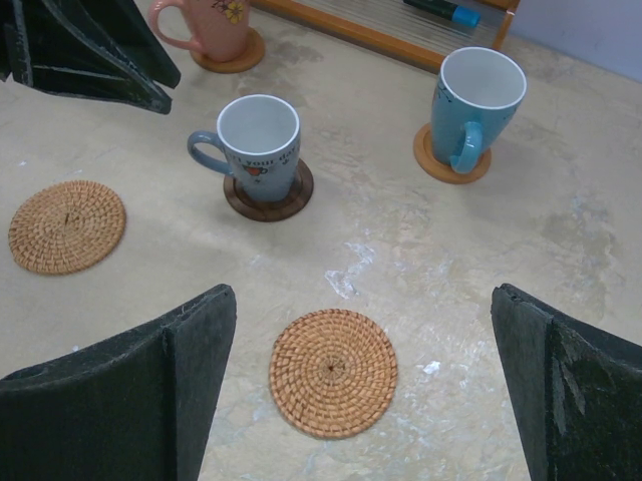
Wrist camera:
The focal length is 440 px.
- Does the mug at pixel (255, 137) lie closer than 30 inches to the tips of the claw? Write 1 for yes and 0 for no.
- 1
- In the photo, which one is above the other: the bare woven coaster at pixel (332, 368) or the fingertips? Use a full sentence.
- In the photo, the fingertips are above the bare woven coaster at pixel (332, 368).
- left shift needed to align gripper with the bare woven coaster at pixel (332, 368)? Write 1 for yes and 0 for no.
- 1
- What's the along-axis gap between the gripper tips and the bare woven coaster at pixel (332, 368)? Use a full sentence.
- The axial distance from the jaws to the bare woven coaster at pixel (332, 368) is 2.6 inches.
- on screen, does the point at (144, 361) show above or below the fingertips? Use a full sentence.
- In the camera image, the point at (144, 361) is below the fingertips.
